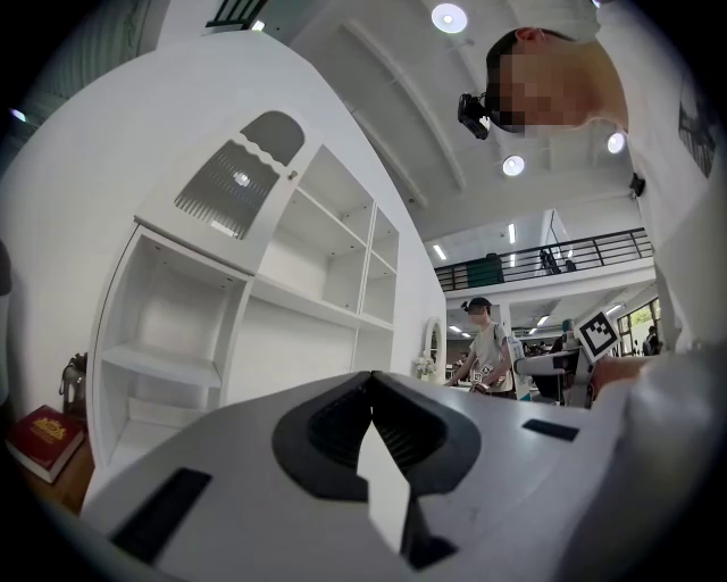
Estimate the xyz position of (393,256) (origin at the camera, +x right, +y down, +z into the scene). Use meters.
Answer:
(0.162, -0.194, 1.035)

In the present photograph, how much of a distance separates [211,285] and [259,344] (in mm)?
279

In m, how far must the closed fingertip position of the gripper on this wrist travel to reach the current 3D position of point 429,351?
1.70

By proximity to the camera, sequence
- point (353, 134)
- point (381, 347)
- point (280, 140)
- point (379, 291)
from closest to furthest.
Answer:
point (280, 140) < point (381, 347) < point (379, 291) < point (353, 134)

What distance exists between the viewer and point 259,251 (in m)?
0.37

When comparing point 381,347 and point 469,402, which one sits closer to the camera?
point 469,402

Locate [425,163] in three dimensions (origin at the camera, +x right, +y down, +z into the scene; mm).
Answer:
(1726, -3716, 4293)

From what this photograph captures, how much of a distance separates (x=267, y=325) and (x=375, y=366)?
1.856 feet

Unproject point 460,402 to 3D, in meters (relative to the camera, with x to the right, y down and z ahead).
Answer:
(0.044, 0.054, 0.066)

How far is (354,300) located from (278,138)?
658mm

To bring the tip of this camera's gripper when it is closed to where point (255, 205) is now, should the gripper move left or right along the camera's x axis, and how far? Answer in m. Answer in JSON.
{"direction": "left", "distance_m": 0.297}

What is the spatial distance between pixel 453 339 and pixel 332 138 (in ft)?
24.94

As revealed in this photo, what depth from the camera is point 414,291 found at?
1687 millimetres

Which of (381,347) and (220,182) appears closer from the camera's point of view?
(220,182)

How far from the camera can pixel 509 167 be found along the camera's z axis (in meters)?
2.72

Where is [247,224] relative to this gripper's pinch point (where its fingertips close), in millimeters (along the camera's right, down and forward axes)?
(-300, -207, 242)

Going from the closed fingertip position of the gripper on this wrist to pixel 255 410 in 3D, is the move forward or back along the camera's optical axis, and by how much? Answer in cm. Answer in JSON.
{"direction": "back", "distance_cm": 5.2}

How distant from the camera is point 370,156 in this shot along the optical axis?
4.954ft

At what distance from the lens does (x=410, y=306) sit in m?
1.57

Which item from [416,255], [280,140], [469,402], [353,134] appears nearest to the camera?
[469,402]

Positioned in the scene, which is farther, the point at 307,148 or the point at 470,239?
the point at 470,239

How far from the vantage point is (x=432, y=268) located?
90.85 inches

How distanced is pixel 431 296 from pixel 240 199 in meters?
2.10

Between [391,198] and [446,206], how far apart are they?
14.367ft

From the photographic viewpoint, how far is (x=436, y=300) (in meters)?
2.26

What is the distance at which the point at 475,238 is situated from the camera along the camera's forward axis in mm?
4870

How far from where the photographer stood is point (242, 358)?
519mm
